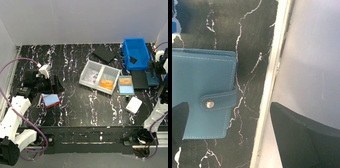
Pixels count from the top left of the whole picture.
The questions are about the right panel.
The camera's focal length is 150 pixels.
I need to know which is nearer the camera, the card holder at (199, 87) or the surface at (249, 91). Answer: Of the card holder at (199, 87) and the surface at (249, 91), nearest the camera position is the card holder at (199, 87).
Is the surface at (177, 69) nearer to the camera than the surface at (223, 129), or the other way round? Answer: Between the surface at (223, 129) and the surface at (177, 69), the one that comes first in depth is the surface at (177, 69).
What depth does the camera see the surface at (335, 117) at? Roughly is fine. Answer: By my estimate, the surface at (335, 117) is 14 centimeters from the camera.
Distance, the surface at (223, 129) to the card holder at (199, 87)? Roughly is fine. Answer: The real-world distance between the surface at (223, 129) and the card holder at (199, 87) is approximately 6 centimeters.
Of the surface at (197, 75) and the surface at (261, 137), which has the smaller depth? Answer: For the surface at (197, 75) versus the surface at (261, 137), closer to the camera is the surface at (197, 75).
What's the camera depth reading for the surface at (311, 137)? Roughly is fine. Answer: The camera depth at the surface at (311, 137) is 8 centimeters.
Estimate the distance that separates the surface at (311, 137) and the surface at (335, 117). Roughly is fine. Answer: distance from the surface at (311, 137) to the surface at (335, 117) is roughly 8 centimeters
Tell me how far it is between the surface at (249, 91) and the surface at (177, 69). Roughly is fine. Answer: Taking depth into account, the surface at (249, 91) and the surface at (177, 69) are 10 centimeters apart.
